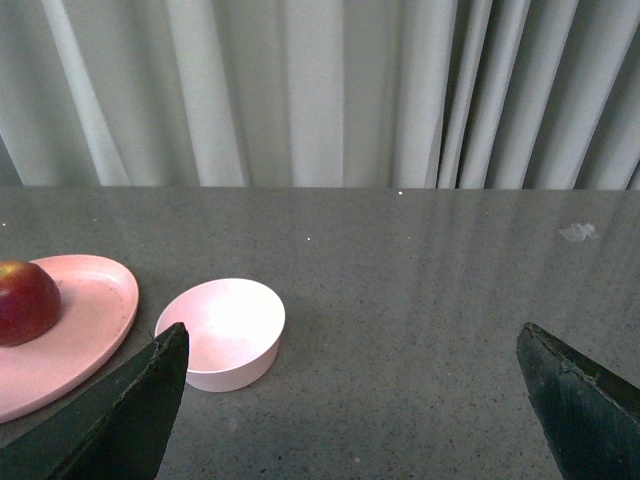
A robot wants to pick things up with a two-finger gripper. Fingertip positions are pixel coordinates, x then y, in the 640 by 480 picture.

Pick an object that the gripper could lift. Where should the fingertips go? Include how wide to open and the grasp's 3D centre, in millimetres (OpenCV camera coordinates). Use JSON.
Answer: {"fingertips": [[261, 331], [294, 323]], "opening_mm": 35, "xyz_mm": [-43, 85, 409]}

